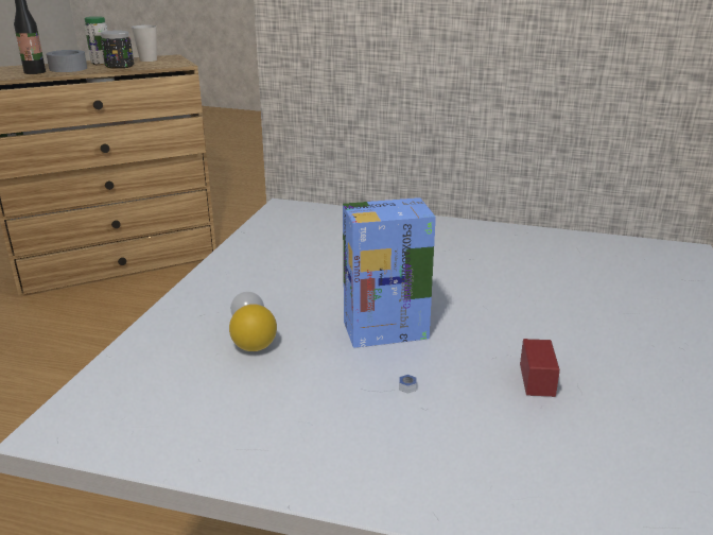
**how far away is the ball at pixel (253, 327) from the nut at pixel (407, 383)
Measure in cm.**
19.2 cm

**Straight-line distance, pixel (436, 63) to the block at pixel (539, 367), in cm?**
58.0 cm

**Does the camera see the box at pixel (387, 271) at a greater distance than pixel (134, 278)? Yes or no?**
no

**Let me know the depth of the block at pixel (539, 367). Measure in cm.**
74.5 cm

